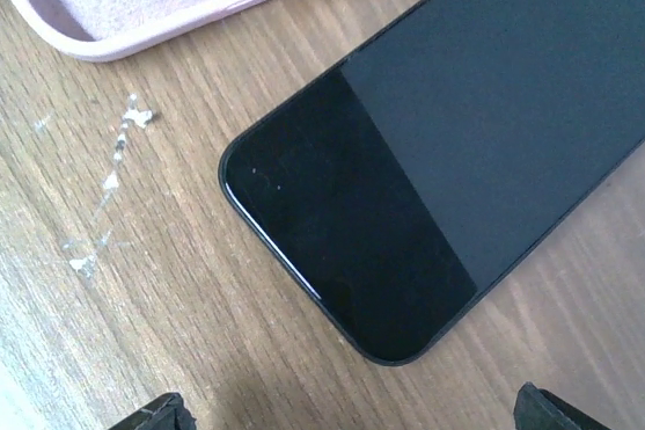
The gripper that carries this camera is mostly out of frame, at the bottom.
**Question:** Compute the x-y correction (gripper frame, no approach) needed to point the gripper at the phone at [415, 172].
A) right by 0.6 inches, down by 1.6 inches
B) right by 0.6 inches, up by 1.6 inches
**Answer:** B)

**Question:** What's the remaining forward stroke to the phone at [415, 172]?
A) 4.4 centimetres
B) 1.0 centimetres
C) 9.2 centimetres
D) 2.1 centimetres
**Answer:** A)

